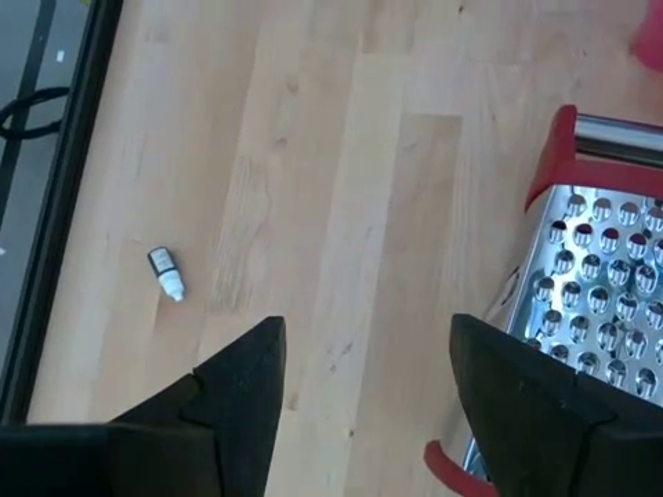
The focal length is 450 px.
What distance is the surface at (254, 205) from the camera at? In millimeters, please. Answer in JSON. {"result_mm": 382}
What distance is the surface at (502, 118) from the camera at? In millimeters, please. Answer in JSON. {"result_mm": 347}
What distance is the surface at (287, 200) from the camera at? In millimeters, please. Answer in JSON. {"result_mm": 376}
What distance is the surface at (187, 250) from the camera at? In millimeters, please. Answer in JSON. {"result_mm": 389}
